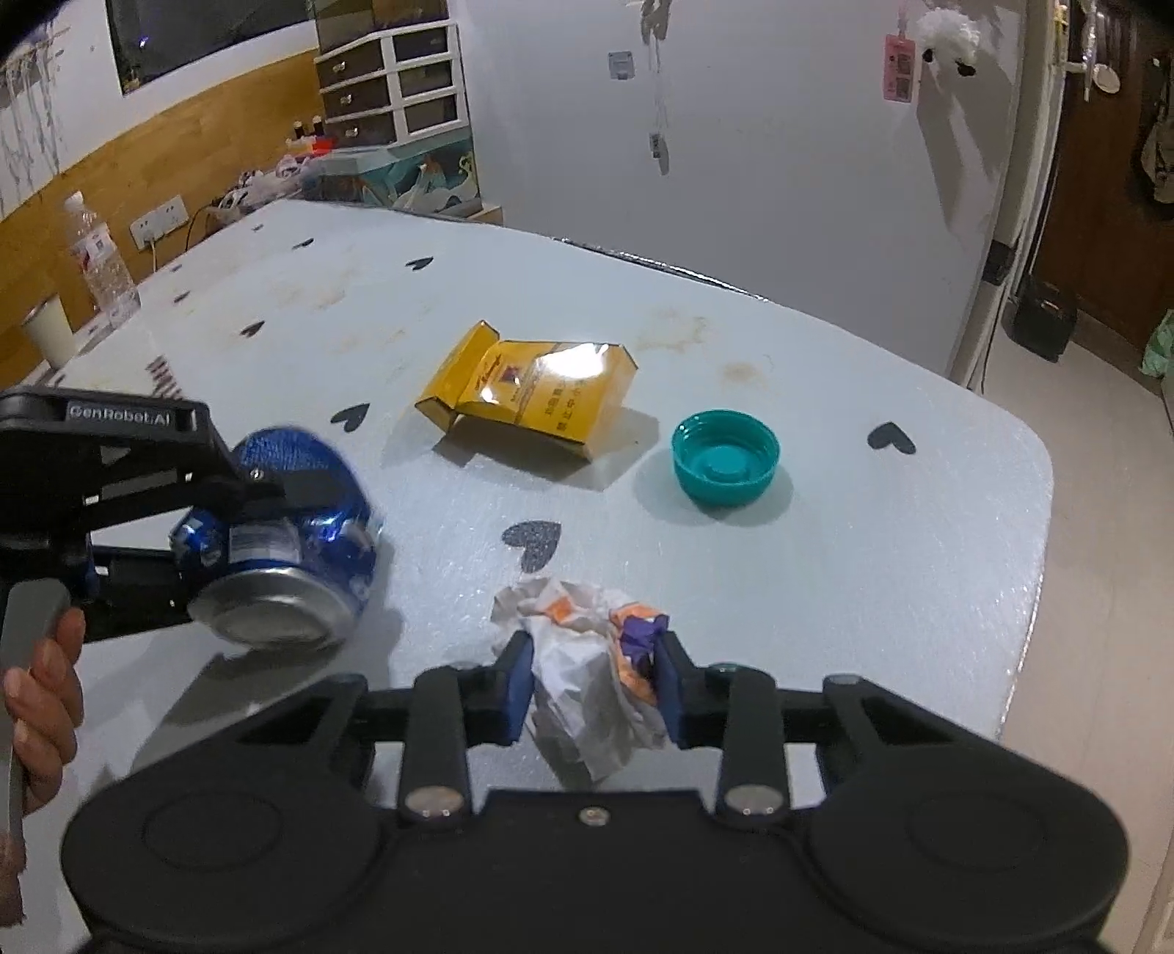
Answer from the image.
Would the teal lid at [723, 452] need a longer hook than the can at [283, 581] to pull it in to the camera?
yes
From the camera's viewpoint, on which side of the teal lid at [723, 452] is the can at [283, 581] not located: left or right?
right
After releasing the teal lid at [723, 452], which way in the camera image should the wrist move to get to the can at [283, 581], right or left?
left
